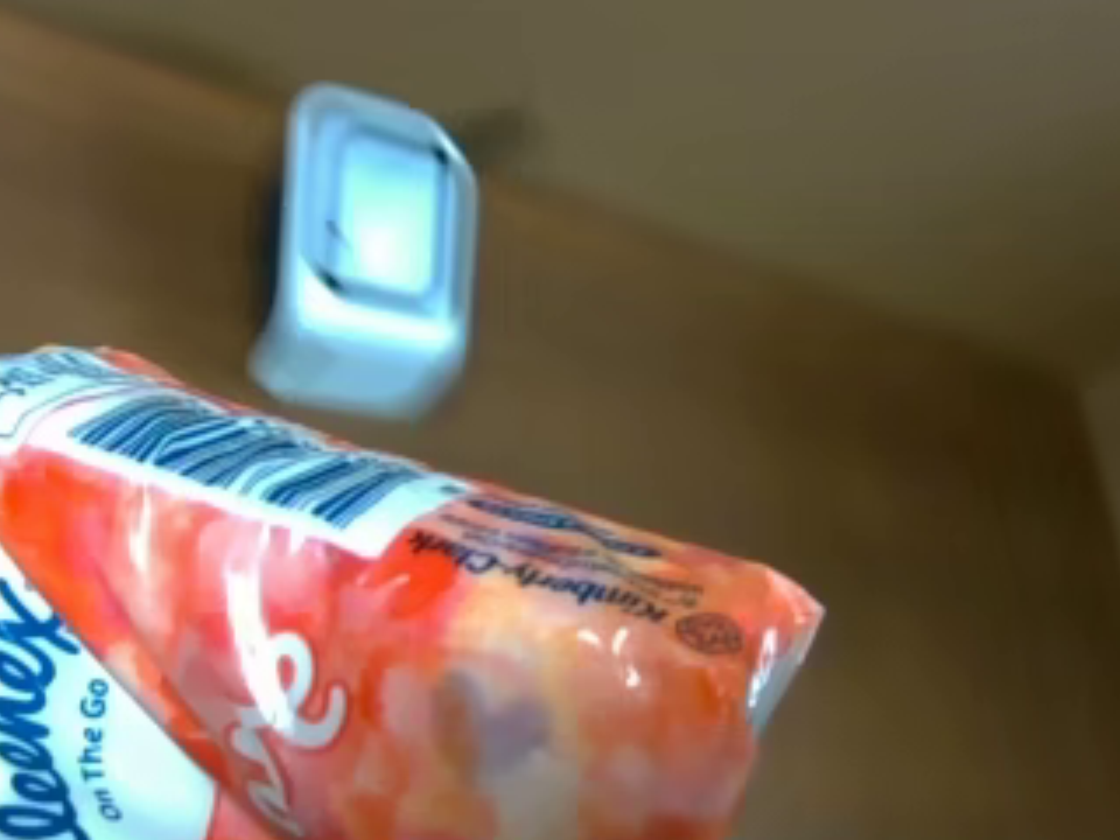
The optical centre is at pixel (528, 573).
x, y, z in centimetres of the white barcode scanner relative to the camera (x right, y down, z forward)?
(-7.5, -10.5, 52.2)

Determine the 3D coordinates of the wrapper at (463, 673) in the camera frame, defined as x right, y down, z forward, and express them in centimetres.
(-0.4, 0.6, 6.8)

